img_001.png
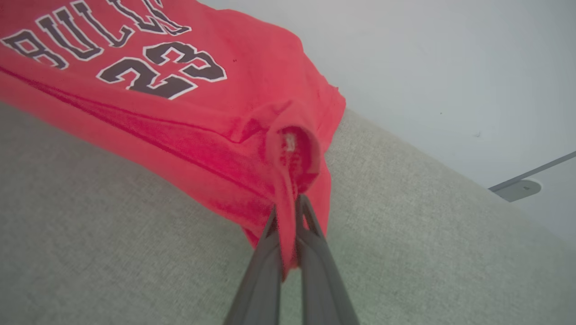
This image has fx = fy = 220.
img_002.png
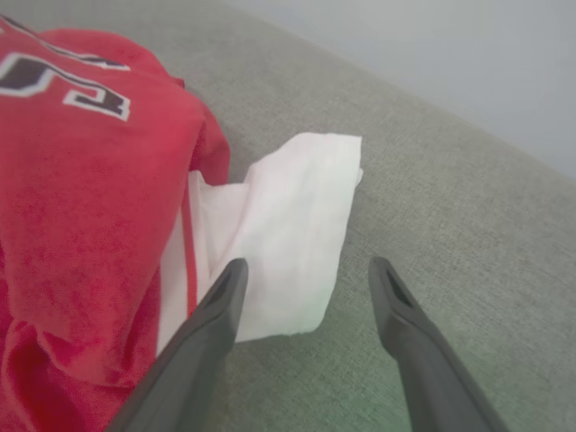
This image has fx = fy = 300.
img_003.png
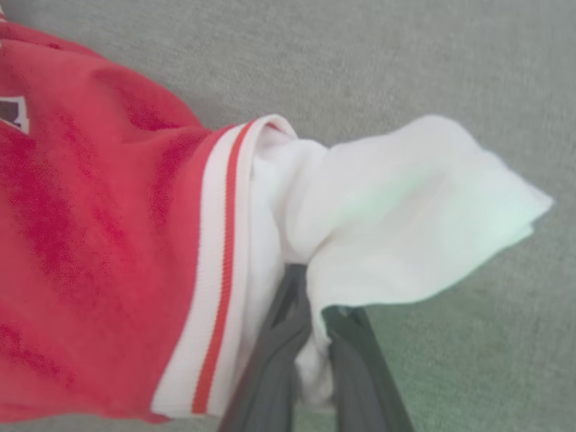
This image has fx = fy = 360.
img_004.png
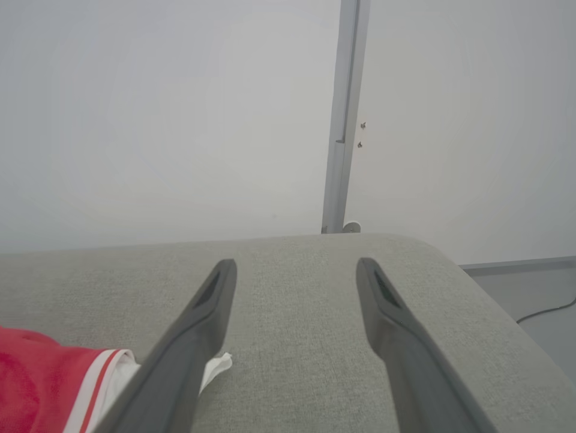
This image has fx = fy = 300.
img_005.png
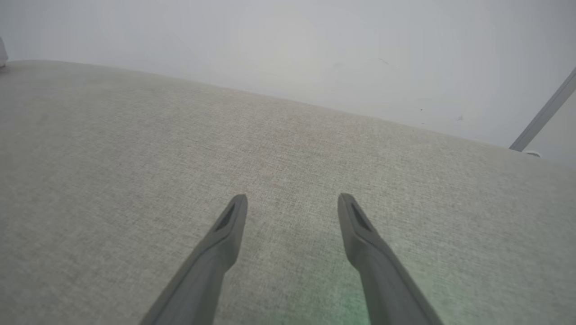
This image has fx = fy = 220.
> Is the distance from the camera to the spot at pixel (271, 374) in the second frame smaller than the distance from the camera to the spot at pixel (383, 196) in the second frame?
yes
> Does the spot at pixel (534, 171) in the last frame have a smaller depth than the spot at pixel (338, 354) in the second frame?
no
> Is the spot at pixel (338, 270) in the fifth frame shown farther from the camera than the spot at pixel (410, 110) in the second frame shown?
no
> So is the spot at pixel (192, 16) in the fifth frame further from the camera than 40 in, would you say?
no
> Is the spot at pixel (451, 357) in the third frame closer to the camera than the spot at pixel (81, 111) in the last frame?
yes
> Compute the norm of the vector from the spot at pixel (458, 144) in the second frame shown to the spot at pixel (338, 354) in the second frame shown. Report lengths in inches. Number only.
7.4
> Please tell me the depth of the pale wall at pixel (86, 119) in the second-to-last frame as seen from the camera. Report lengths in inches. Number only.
18.3
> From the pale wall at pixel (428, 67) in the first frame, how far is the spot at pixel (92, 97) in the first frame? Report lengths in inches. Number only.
15.1
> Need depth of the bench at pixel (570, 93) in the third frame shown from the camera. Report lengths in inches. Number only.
6.9
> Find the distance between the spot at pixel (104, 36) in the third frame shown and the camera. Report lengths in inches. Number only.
7.9
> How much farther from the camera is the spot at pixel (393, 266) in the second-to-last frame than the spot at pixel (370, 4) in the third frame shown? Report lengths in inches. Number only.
7.4
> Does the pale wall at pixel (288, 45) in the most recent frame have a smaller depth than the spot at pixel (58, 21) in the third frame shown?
no
